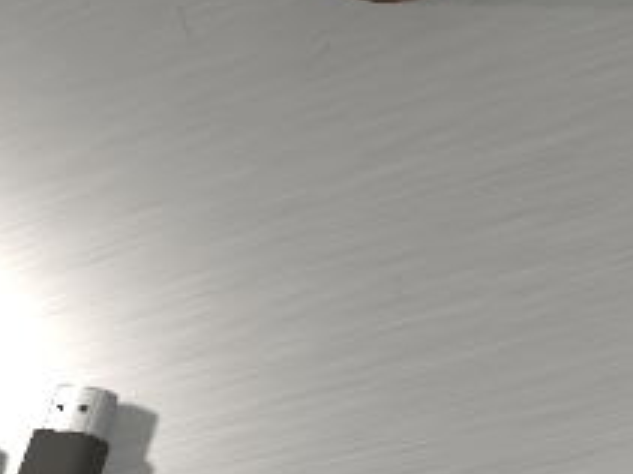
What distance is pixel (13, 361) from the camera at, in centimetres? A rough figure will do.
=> 27 centimetres
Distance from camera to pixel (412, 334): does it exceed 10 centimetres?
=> yep
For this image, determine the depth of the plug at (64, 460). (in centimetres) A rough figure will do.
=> 23 centimetres
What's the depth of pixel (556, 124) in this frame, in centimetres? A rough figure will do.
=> 23 centimetres
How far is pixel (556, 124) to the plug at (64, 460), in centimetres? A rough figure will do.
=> 14 centimetres
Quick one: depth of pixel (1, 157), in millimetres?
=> 314 millimetres
